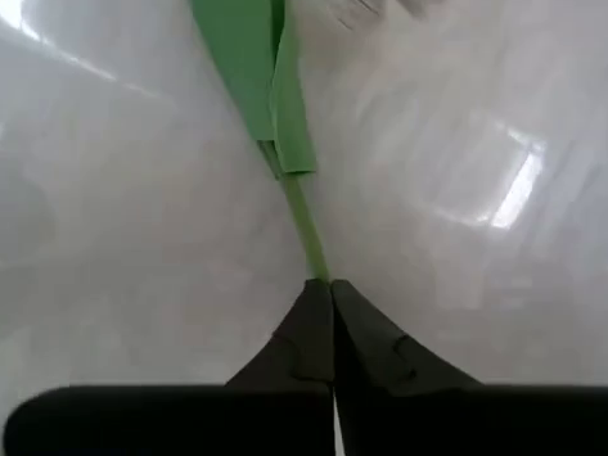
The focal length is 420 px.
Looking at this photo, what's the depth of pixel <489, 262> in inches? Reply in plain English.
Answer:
The camera sees pixel <489, 262> at a depth of 4 inches.
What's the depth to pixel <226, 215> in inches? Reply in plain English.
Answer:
In camera coordinates, pixel <226, 215> has a depth of 5 inches.
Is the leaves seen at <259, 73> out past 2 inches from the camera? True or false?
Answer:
True
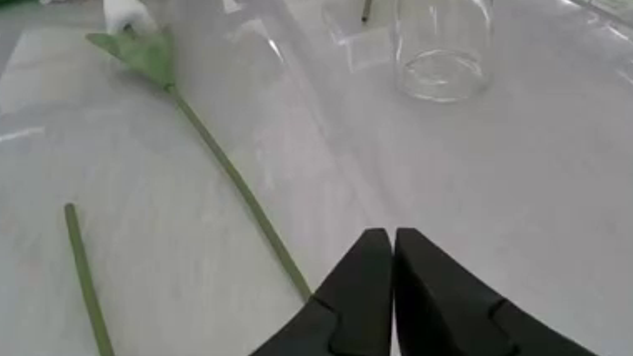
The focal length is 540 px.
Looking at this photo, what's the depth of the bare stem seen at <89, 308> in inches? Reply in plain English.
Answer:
The camera sees the bare stem seen at <89, 308> at a depth of 9 inches.
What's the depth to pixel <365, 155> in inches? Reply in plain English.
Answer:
In camera coordinates, pixel <365, 155> has a depth of 11 inches.
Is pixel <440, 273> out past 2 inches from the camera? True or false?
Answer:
True
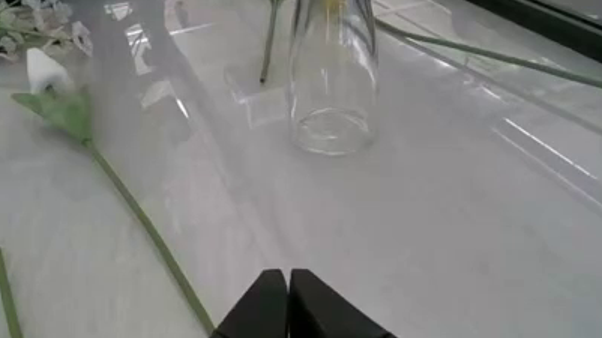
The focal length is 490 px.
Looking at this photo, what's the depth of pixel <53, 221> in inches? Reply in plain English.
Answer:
The camera sees pixel <53, 221> at a depth of 11 inches.
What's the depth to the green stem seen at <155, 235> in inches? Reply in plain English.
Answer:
In camera coordinates, the green stem seen at <155, 235> has a depth of 10 inches.
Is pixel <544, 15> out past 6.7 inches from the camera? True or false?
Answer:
True
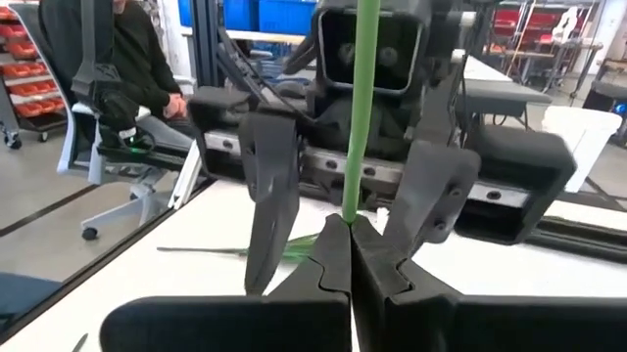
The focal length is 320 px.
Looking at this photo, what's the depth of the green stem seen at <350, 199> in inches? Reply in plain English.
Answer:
The camera sees the green stem seen at <350, 199> at a depth of 4 inches.
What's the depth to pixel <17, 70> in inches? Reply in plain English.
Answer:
In camera coordinates, pixel <17, 70> has a depth of 103 inches.
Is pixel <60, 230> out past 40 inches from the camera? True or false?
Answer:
True
